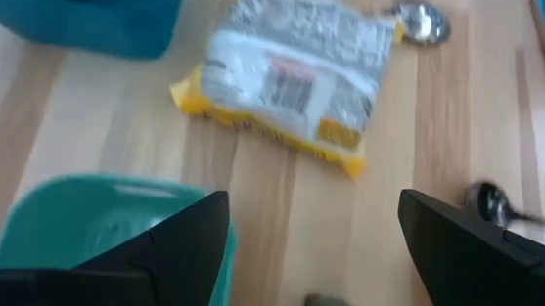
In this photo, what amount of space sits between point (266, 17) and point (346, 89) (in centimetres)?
7.1

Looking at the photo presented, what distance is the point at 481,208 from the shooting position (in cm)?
21.3

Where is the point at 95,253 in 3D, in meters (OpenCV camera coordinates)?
(-0.109, 0.062, 0.202)

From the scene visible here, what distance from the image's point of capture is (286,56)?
0.19 m

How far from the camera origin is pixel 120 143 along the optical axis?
221 mm

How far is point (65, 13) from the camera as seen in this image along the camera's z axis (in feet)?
0.59

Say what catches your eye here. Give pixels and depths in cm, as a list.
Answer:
- teal cup (84, 226): 19.3 cm
- yellow-edged packet (294, 72): 19.3 cm

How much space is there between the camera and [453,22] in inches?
10.46

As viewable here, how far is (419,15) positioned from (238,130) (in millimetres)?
178

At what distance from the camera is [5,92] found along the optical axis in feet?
0.73

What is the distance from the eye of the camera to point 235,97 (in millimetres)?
196

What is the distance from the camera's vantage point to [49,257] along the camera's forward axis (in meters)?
0.17

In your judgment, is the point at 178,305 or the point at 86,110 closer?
the point at 178,305

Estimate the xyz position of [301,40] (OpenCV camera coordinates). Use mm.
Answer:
(19, -72, 201)

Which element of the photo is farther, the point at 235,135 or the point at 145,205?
the point at 235,135

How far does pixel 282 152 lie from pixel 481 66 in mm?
188

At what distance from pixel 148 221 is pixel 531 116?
30.9cm

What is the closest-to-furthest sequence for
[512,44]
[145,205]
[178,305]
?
[178,305], [145,205], [512,44]
